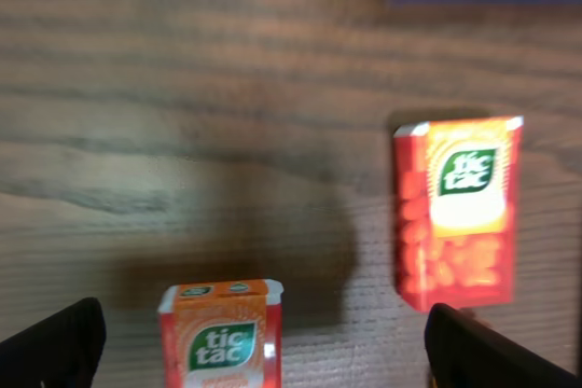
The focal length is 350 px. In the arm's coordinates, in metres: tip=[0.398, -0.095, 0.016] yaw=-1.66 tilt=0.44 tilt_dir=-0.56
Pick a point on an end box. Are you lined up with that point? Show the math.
End box: at (220, 336)
Spot straight below the gripper: (253, 307)
Offset right in the picture ~ -0.010 m
Offset up in the picture ~ -0.009 m
Picture right, in the arm's axes = (cos(yaw), sin(yaw)) = (cos(-1.66), sin(-1.66)) = (-0.089, -0.996)
Picture up, in the arm's axes = (-sin(yaw), cos(yaw)) = (0.996, -0.089)
Move = offset right * picture right + offset up * picture up = -0.010 * (-0.089, -0.996) + (-0.009) * (0.996, -0.089) = (-0.008, 0.011) m
Goal = tip + move = (0.398, -0.095) + (-0.008, 0.011) = (0.390, -0.084) m
Length of the move = sqrt((-0.008)**2 + 0.011**2) = 0.014 m
Lined up (within 0.02 m)? 0.014 < 0.02, so yes
